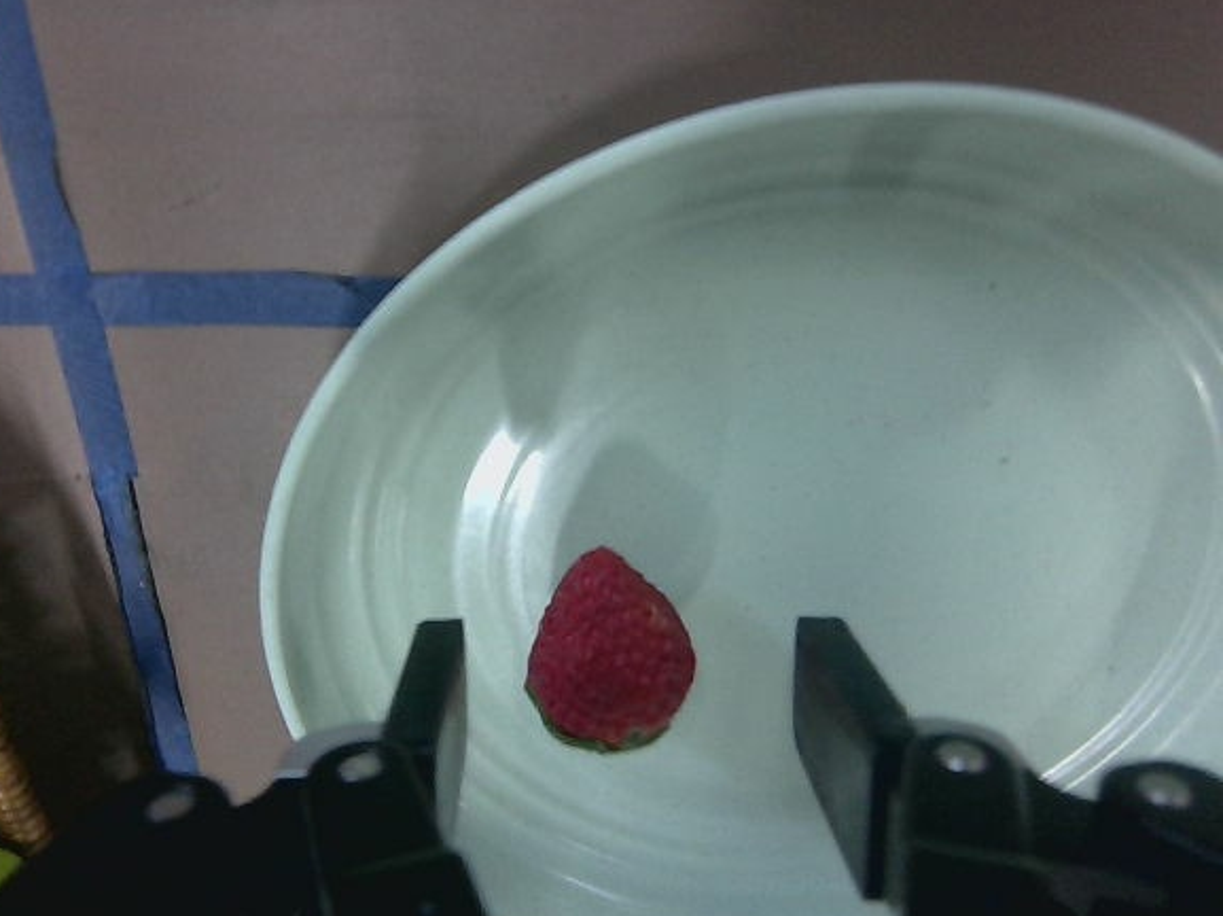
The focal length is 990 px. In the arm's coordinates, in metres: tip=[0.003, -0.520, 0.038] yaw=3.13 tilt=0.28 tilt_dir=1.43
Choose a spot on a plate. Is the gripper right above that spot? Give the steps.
Plate: pixel (857, 353)
Spot straight below the gripper: (632, 614)
Offset right in the picture: about 0.038 m
Offset up in the picture: about 0.041 m
Picture right, in the arm's axes = (cos(yaw), sin(yaw)) = (cos(3.13), sin(3.13)) = (-1.000, 0.012)
Picture up, in the arm's axes = (-sin(yaw), cos(yaw)) = (-0.012, -1.000)
Move = offset right * picture right + offset up * picture up = 0.038 * (-1.000, 0.012) + 0.041 * (-0.012, -1.000) = (-0.038, -0.041) m
Goal = tip + move = (0.003, -0.520) + (-0.038, -0.041) = (-0.035, -0.561) m
Length of the move = sqrt((-0.038)^2 + (-0.041)^2) = 0.056 m
Lined up (within 0.02 m)? 0.056 >= 0.02, so no
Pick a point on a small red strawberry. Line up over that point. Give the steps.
Small red strawberry: pixel (613, 660)
Spot straight below the gripper: (632, 614)
Offset right in the picture: about -0.003 m
Offset up in the picture: about -0.006 m
Picture right, in the arm's axes = (cos(yaw), sin(yaw)) = (cos(3.13), sin(3.13)) = (-1.000, 0.012)
Picture up, in the arm's axes = (-sin(yaw), cos(yaw)) = (-0.012, -1.000)
Move = offset right * picture right + offset up * picture up = -0.003 * (-1.000, 0.012) + (-0.006) * (-0.012, -1.000) = (0.003, 0.006) m
Goal = tip + move = (0.003, -0.520) + (0.003, 0.006) = (0.006, -0.514) m
Length of the move = sqrt(0.003^2 + 0.006^2) = 0.007 m
Lined up before the move (within 0.02 m)? 0.007 < 0.02, so yes
